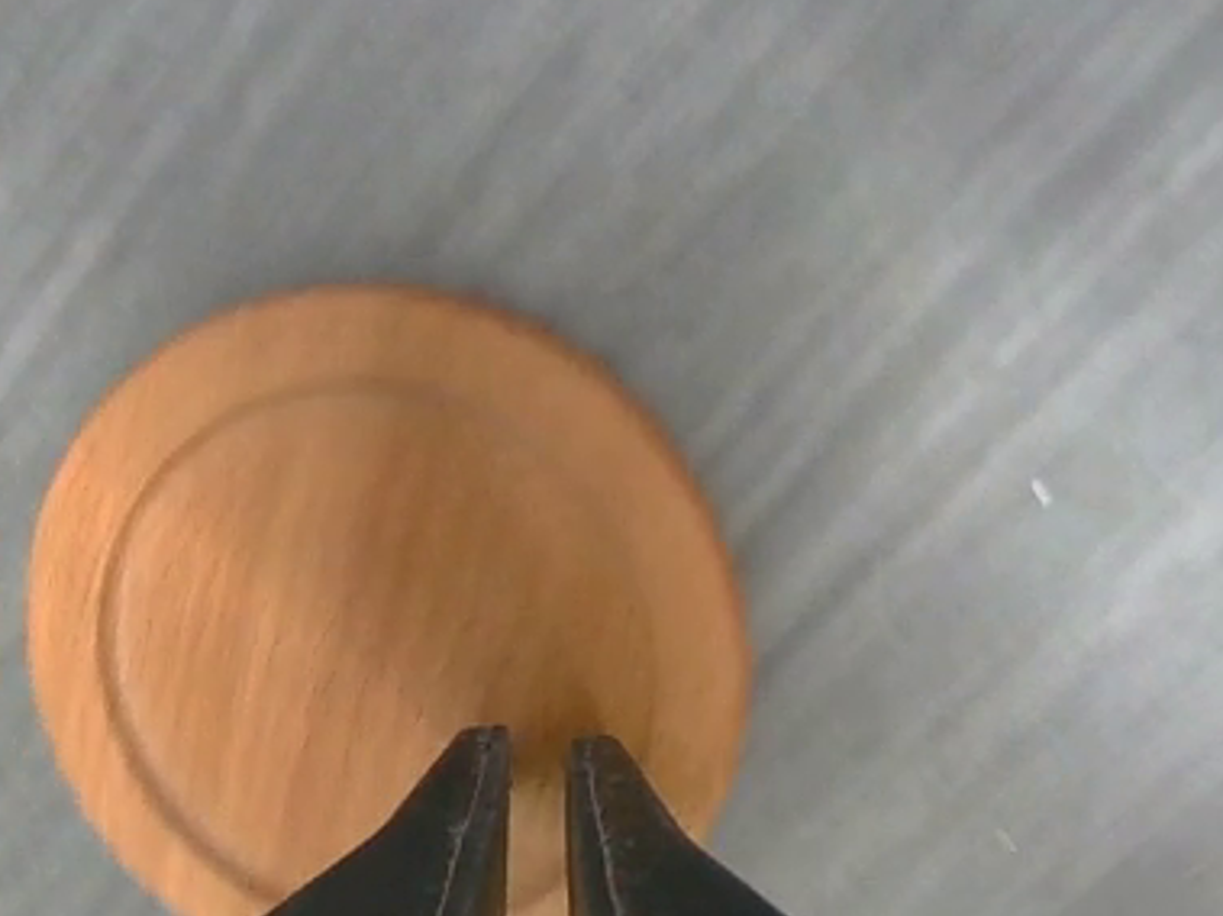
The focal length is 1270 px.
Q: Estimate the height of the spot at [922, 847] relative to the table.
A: 0.0in
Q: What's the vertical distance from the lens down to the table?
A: 5.8in
